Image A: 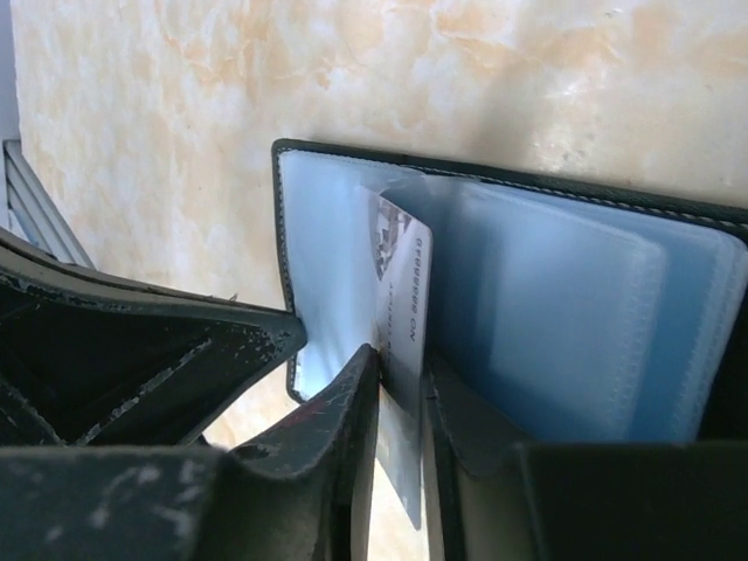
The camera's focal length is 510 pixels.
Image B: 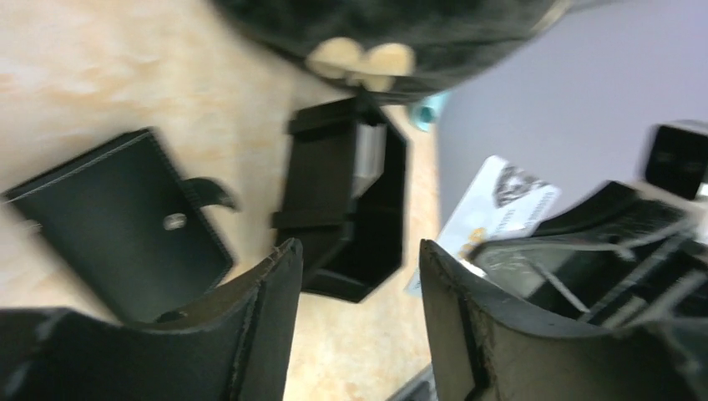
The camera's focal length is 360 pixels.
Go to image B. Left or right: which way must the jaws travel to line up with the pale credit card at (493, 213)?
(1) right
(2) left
(1)
